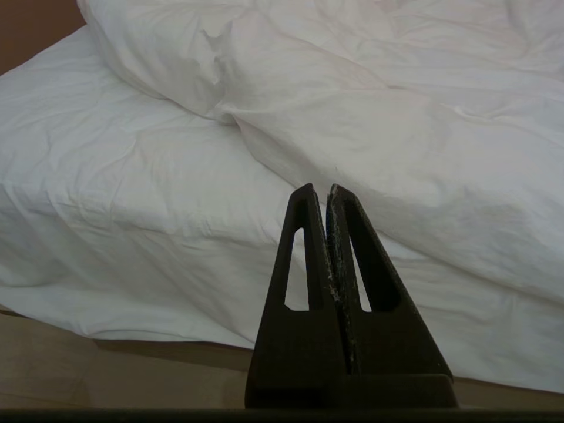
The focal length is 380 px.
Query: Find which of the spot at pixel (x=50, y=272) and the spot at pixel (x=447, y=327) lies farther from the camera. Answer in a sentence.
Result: Of the pair the spot at pixel (x=50, y=272) and the spot at pixel (x=447, y=327), the one farther out is the spot at pixel (x=50, y=272).
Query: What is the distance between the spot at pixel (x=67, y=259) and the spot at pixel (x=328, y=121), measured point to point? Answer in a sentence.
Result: The real-world distance between the spot at pixel (x=67, y=259) and the spot at pixel (x=328, y=121) is approximately 444 mm.
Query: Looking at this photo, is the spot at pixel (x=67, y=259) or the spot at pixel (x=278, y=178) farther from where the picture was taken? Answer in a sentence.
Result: Of the pair the spot at pixel (x=67, y=259) and the spot at pixel (x=278, y=178), the one farther out is the spot at pixel (x=67, y=259).
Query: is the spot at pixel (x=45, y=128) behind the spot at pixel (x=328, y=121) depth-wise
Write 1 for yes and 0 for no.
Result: 1
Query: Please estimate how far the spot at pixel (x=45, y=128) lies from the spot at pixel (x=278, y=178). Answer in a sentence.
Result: The real-world distance between the spot at pixel (x=45, y=128) and the spot at pixel (x=278, y=178) is approximately 369 mm.
